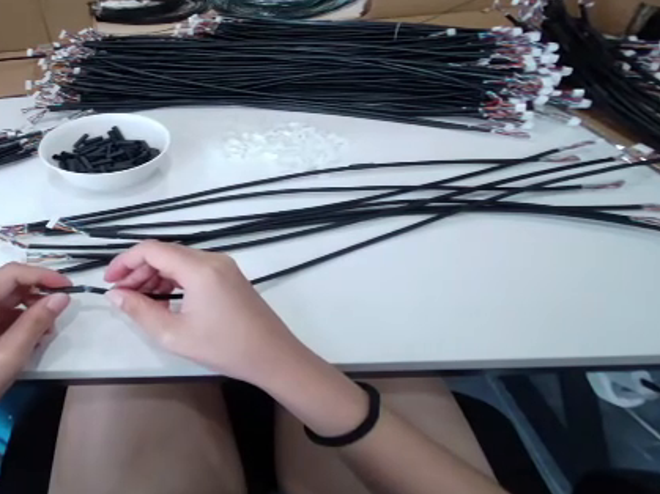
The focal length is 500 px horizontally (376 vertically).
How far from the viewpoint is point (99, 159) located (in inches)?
16.26

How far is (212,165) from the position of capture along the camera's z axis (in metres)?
0.448

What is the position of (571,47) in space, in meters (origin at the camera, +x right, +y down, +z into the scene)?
(0.247, -0.283, 0.602)

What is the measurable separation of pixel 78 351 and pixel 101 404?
0.110 meters

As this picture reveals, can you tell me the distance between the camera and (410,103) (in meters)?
0.545

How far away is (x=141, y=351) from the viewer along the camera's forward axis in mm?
319

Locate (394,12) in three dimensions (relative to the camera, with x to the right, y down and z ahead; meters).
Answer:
(0.105, -0.450, 0.731)

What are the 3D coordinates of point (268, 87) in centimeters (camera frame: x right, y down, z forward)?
(-5.6, -22.7, 53.0)

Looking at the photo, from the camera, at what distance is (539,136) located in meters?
0.539

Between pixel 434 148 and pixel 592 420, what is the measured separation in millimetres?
777

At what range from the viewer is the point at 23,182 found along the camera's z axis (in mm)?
392

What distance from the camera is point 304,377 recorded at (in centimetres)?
28.9

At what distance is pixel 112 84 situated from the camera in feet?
1.600

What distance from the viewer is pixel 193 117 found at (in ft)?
1.625
